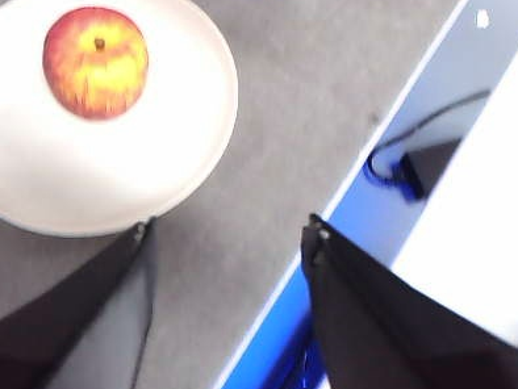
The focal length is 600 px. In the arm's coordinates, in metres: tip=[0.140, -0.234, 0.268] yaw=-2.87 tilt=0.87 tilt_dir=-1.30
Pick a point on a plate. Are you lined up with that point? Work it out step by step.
Plate: pixel (55, 172)
Spot straight below the gripper: (235, 388)
Gap right in the picture ≈ -0.120 m
Gap up in the picture ≈ 0.131 m
Picture right, in the arm's axes = (cos(yaw), sin(yaw)) = (cos(-2.87), sin(-2.87)) = (-0.963, -0.268)
Picture up, in the arm's axes = (-sin(yaw), cos(yaw)) = (0.268, -0.963)
Move = gap right × picture right + gap up × picture up = -0.120 × (-0.963, -0.268) + 0.131 × (0.268, -0.963) = (0.151, -0.094) m
Goal = tip + move = (0.140, -0.234) + (0.151, -0.094) = (0.291, -0.328) m
Length of the move = √(0.151² + (-0.094)²) = 0.178 m
Lined up (within 0.02 m)? 0.178 ≥ 0.02, so no
